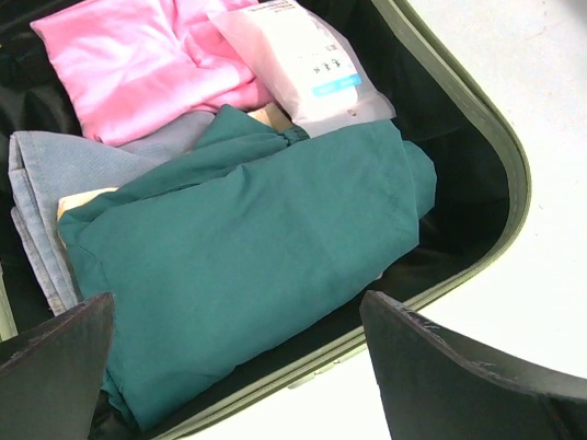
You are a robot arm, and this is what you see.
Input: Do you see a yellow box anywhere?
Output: no
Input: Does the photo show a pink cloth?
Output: yes
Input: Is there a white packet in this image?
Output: yes
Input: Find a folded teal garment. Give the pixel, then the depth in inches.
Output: <248, 232>, 12.9 inches
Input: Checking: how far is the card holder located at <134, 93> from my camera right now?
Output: I'd need a view that shows the card holder, and this one doesn't.
